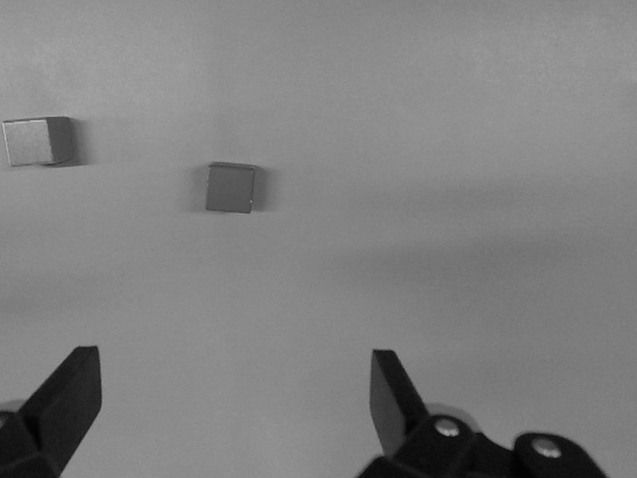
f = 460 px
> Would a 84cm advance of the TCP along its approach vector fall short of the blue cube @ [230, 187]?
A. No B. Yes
A
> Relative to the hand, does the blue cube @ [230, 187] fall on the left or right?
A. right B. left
B
